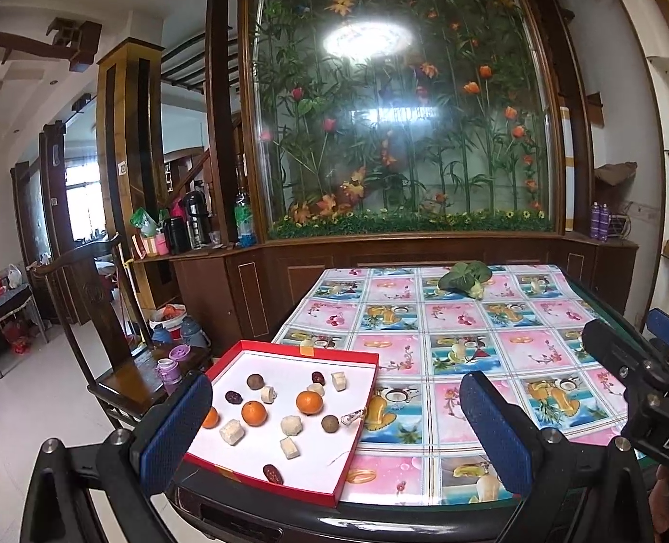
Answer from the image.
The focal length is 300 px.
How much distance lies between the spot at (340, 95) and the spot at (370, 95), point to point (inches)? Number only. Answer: 7
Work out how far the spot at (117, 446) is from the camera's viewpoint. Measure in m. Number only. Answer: 0.06
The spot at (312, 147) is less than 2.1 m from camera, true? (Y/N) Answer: Y
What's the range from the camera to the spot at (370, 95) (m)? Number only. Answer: 1.43
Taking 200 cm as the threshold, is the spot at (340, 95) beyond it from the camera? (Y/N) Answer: N
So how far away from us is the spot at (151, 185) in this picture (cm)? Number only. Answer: 192
